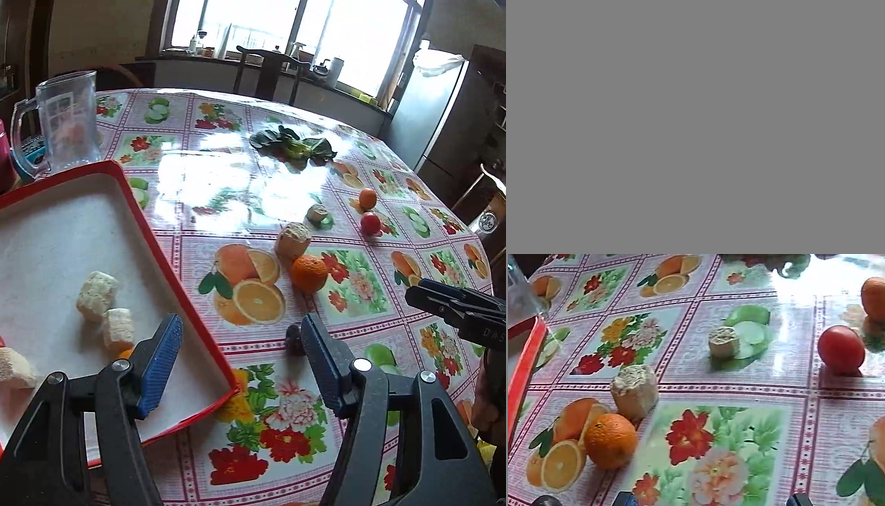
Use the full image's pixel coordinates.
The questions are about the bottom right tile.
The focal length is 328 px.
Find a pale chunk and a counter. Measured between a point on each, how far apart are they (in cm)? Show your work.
Pale chunk: pixel (636, 391), depth ≈ 22.2 cm
Counter: pixel (809, 388), depth ≈ 21.3 cm
Offset in the image plane ≈ 11.7 cm
Depth offset = 22.2 - 21.3 = 0.9 cm
Distance = √(offset in the image plane² + depth offset²) = √(11.7² + 0.9²) = 11.7 cm
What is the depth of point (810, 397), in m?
0.21
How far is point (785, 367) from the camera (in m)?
0.23
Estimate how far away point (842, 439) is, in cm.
18.2
